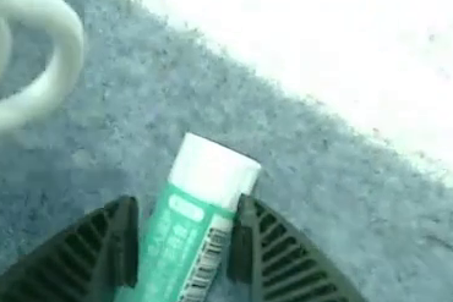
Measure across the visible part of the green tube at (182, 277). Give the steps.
Actual size ≈ 1.8 cm
Edges: (140, 259), (209, 289)
Size in the image = sqrt((209 - 140)^2 + (289 - 259)^2) = 75 px
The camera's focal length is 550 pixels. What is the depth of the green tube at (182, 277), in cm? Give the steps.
Distance from the camera = focal length * actual size / size in the image = 550 * 1.8 / 75 = 13.2 cm
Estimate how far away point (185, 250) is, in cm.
13.1
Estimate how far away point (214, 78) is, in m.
0.145
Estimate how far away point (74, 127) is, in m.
0.152
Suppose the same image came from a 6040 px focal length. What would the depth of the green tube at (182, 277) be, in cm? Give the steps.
Distance from the camera = focal length * actual size / size in the image = 6040 * 1.8 / 75 = 145.0 cm
